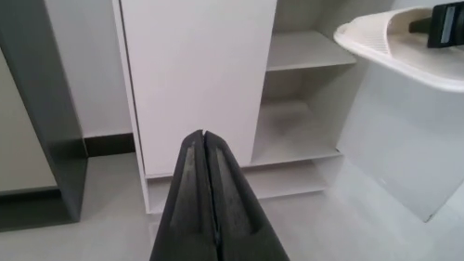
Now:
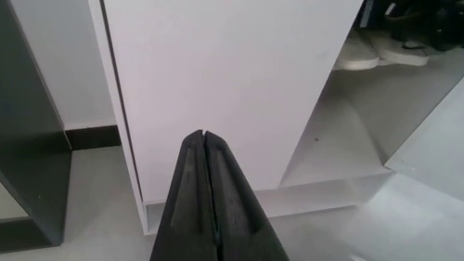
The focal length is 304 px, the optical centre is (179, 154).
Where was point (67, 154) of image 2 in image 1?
[84, 160]
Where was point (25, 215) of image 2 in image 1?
[57, 187]
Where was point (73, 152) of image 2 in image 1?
[89, 159]
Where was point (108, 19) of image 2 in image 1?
[125, 24]
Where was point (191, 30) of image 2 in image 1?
[174, 31]
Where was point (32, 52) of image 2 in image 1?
[66, 73]
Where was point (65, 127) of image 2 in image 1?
[84, 135]
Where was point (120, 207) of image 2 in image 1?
[127, 196]
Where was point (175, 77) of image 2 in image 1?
[166, 64]
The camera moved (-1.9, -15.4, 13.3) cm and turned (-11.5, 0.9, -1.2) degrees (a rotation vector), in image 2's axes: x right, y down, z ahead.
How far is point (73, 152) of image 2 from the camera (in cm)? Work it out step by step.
Same point in image 1: (89, 159)
Lens distortion: small
With the camera's turn undone = (89, 159) rotated by (11.5, -0.9, 1.2) degrees = (83, 95)
Shift in y = 95 - 152 = -57 px
Pixels from centre = 95 - 154 = -59 px
Depth = (focal length · move down - pixels from centre · move ahead) / shift = (304 · (-15.4) - (-59) · 13.3) / (-57) = (-4681.6 - (-784.7)) / (-57) = -3896.9 / (-57) = 68.4 cm
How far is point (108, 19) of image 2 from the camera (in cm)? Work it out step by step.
Same point in image 1: (125, 24)
Lens distortion: small
With the camera's turn undone = (125, 24) rotated by (11.5, -0.9, 1.2) degrees = (117, -58)
Shift in y = -58 - 19 = -77 px
Pixels from centre = -58 - 154 = -212 px
Depth = (focal length · move down - pixels from centre · move ahead) / shift = (304 · (-15.4) - (-212) · 13.3) / (-77) = (-4681.6 - (-2819.6)) / (-77) = -1862 / (-77) = 24.2 cm
